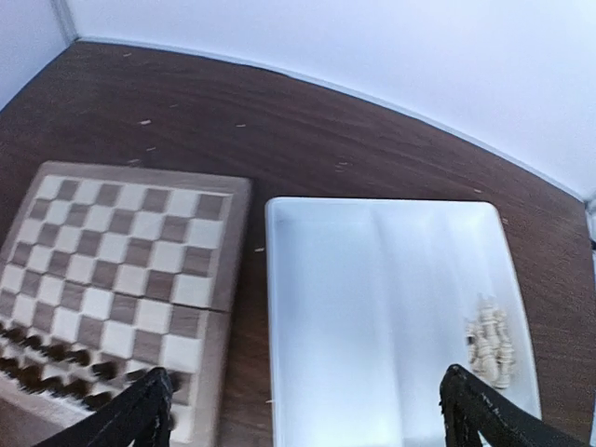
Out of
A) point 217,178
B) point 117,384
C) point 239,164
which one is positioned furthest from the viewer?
point 239,164

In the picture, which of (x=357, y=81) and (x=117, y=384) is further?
(x=357, y=81)

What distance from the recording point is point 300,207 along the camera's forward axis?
0.320 metres

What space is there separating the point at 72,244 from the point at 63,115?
0.864 ft

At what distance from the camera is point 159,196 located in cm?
31.1

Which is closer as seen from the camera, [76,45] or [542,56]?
[542,56]

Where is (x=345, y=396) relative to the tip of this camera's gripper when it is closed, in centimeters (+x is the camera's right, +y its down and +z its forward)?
(3.7, 10.7, 16.7)

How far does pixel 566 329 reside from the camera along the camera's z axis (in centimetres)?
31.3

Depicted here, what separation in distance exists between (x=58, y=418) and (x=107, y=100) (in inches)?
17.30

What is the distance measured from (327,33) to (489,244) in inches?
14.61

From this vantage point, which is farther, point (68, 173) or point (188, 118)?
point (188, 118)

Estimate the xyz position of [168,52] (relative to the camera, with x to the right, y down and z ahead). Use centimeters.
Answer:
(-24.2, -30.2, 47.8)

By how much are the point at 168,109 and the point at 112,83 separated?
145mm

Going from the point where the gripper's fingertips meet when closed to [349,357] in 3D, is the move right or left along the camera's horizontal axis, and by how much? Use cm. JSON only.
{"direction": "right", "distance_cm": 4.3}

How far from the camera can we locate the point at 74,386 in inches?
8.05

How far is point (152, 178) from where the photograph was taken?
0.321 metres

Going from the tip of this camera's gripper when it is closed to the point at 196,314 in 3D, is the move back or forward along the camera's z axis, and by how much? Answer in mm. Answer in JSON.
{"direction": "forward", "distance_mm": 167}

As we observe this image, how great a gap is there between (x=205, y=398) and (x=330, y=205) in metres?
0.218

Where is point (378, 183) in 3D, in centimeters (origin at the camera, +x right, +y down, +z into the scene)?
(9.4, -4.6, 38.4)

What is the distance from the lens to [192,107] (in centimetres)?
41.2

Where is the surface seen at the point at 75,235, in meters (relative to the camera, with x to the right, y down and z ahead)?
(-0.241, 0.015, 0.276)

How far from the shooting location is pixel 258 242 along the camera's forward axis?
327 millimetres

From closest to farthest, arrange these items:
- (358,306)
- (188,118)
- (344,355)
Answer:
(344,355), (358,306), (188,118)

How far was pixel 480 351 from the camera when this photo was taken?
276mm

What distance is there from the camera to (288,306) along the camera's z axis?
11.64 inches

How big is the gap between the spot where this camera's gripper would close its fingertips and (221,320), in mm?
186

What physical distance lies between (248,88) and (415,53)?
255mm
